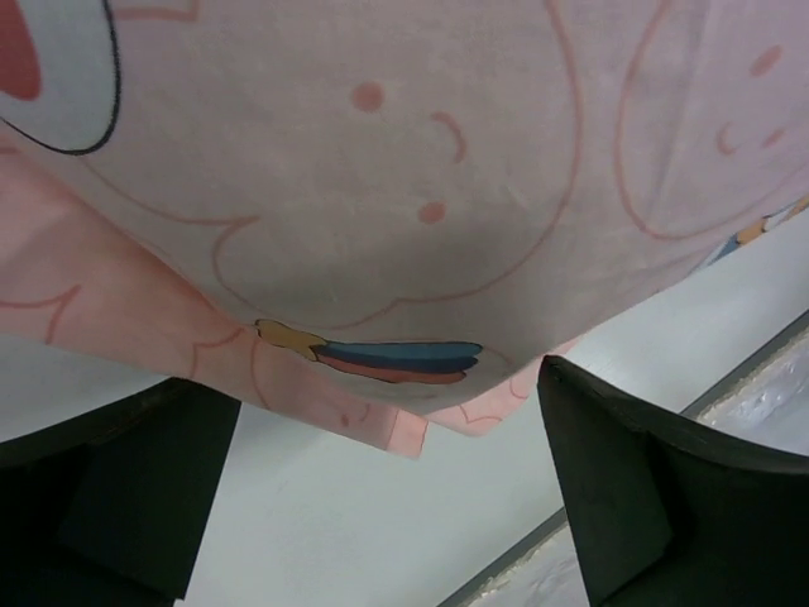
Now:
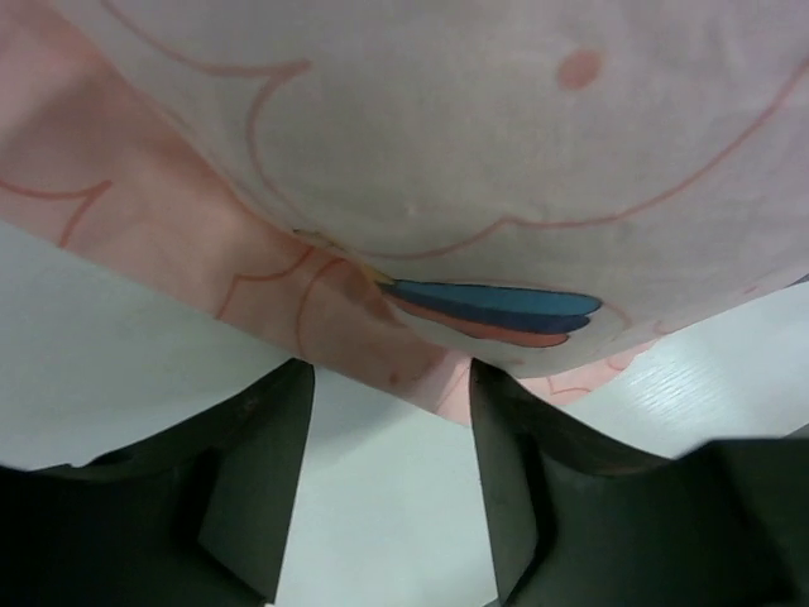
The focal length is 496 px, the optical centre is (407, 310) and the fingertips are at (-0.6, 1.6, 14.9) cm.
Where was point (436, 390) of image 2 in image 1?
[381, 428]
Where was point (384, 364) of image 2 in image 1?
[334, 409]
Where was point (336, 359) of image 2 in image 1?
[293, 407]
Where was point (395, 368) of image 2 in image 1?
[343, 411]
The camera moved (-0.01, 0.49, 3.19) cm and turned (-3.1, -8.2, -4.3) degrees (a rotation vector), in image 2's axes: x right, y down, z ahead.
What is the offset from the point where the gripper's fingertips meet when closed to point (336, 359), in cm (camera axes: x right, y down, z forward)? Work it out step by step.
Match in image 1: (293, 407)
Lens distortion: too large to triangulate
Depth by eye ≈ 14.3 cm
Right of the camera = (x − centre x) × depth ÷ focal length = (336 − 407) × 14.3 ÷ 496 = -2.0 cm
Down from the camera = (y − centre y) × depth ÷ focal length = (359 − 310) × 14.3 ÷ 496 = 1.4 cm
Offset = (right, down, depth) − fingertips = (-2.0, 1.4, 14.3) − (-0.6, 1.6, 14.9) = (-1.4, -0.2, -0.6) cm
If I closed now, would that point be between the fingertips? yes
